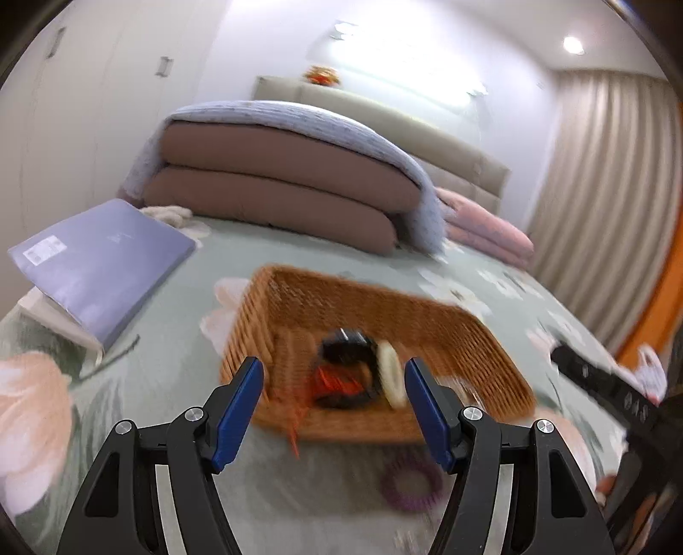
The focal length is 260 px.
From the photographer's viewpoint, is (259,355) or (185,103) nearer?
(259,355)

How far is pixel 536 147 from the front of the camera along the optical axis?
153.3 centimetres

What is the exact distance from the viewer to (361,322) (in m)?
0.306

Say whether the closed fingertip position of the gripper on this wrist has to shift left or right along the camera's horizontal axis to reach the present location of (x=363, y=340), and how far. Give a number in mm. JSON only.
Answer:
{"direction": "right", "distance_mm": 22}

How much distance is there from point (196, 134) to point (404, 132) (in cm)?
139.3

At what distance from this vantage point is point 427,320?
12.77 inches

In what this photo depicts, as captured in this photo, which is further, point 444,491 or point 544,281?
point 544,281

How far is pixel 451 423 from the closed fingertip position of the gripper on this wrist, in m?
0.071

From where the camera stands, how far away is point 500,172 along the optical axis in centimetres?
156.0

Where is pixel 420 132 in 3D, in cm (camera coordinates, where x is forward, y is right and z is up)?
(141.2, 54.2, 102.9)

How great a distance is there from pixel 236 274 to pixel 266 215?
22.5 centimetres

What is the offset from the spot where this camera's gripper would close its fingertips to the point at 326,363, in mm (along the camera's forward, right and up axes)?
(81, -8, -24)

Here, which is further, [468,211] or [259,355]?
[468,211]

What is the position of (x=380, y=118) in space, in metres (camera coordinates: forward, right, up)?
(1.356, 0.271, 1.076)

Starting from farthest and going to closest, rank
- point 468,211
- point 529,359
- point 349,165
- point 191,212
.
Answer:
point 468,211 > point 349,165 > point 191,212 > point 529,359

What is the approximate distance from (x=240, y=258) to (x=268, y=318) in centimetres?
19.7

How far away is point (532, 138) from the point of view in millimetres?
1500

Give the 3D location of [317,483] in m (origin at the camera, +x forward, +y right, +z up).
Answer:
(0.154, -0.014, -0.138)

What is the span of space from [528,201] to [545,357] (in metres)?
2.085

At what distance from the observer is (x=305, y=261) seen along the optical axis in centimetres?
47.2

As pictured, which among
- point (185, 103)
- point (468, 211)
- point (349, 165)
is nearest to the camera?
point (349, 165)

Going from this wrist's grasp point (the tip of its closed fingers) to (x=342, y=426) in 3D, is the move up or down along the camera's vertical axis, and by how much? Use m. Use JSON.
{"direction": "down", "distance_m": 0.042}

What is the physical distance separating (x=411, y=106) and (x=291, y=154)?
1530 mm

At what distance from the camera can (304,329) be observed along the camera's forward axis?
0.291 m

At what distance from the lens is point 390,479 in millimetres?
167

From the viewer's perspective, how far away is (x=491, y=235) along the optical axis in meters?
1.161

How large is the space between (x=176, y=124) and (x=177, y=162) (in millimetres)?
89
